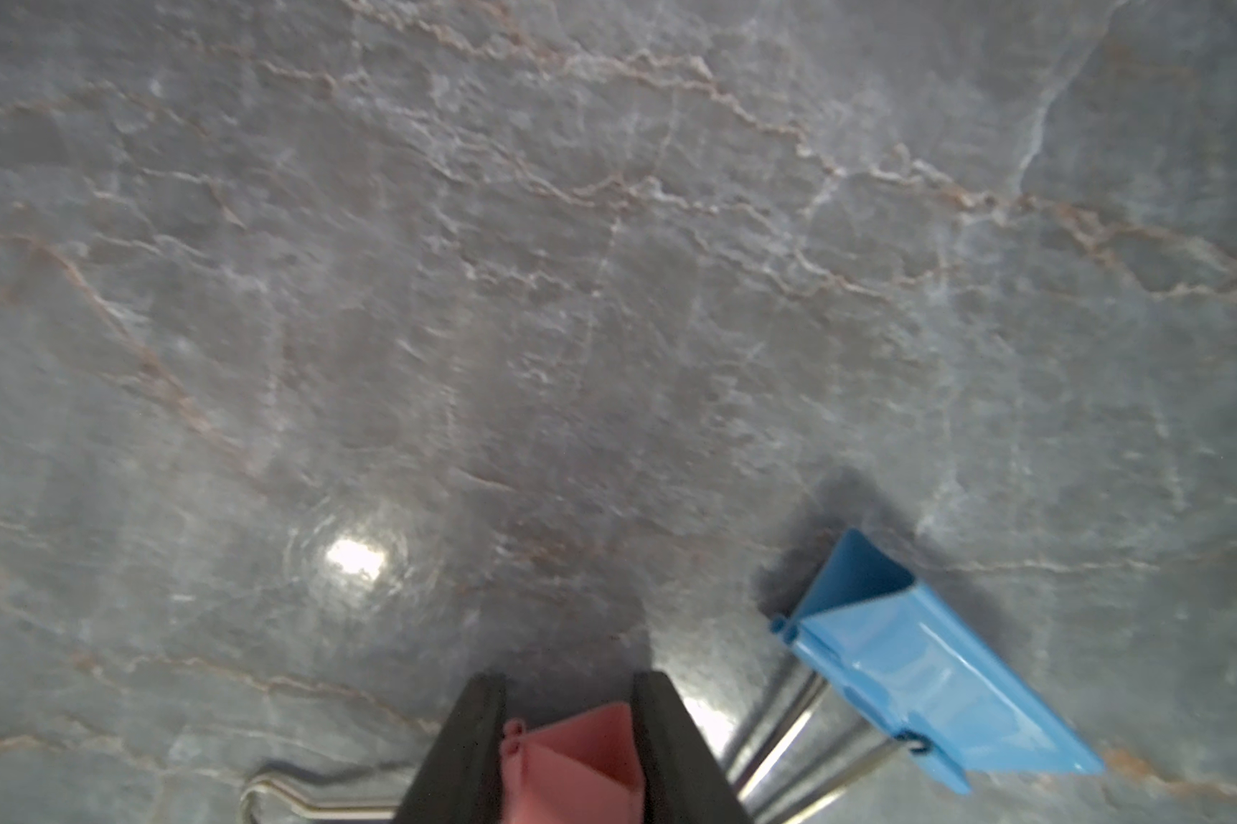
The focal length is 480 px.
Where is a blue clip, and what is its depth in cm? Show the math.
Pixel: (875, 632)
Edges: (816, 579), (1030, 771)
Apparent span = sqrt((1030 - 816)^2 + (771 - 579)^2) = 288 px
Physical span: about 5.0 cm
Distance = focal length * physical span / apparent span = 480 * 5.0 / 288 = 8.3 cm
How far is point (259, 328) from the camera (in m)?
0.086
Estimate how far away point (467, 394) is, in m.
0.089
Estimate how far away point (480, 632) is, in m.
0.096
